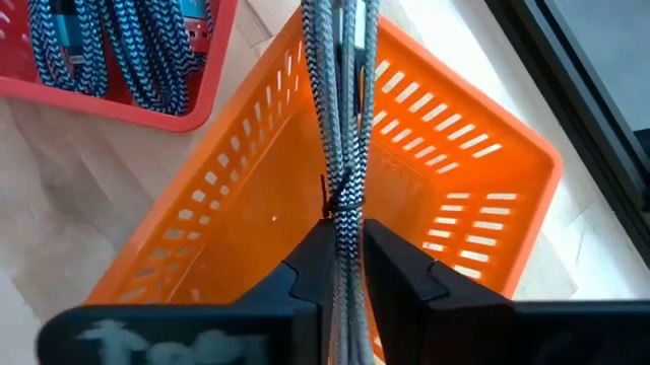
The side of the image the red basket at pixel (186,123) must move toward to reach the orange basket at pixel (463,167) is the right.
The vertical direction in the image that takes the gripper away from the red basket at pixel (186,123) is down.
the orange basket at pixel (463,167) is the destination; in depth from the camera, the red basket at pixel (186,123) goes farther
